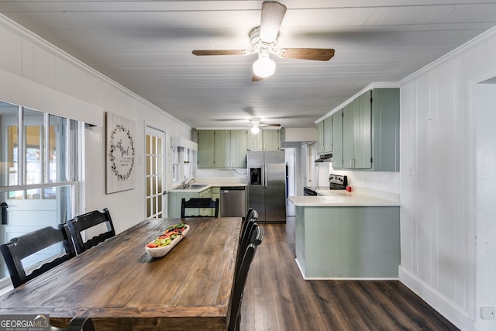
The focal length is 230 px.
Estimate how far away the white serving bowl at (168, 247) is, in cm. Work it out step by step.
Edges: (146, 252), (190, 228)
Actual size ≈ 30.0 cm
Size in the image = √((190 − 146)² + (252 − 228)²) = 50 px
Distance from the camera = focal length × actual size / size in the image = 230 × 30.0 / 50 = 138.0 cm
